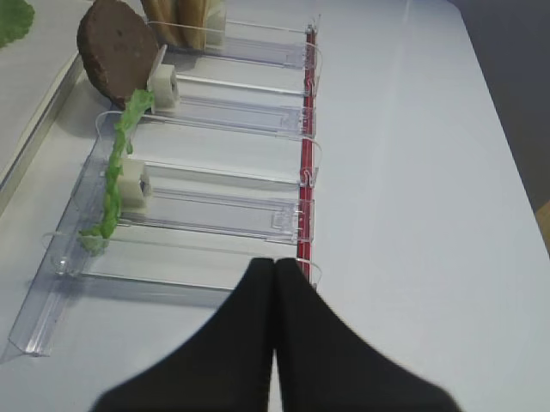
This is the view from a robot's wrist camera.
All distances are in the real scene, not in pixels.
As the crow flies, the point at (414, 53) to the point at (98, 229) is 412 millimeters.
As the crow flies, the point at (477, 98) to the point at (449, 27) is 137 millimeters.
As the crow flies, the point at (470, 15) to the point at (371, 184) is 359 millimeters.
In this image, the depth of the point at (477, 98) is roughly 462 millimeters.
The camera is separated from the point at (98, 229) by 248 millimeters.
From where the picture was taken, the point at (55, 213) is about 322 millimeters away.
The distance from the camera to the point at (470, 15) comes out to 577 millimeters.
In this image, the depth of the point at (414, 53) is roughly 500 millimeters.
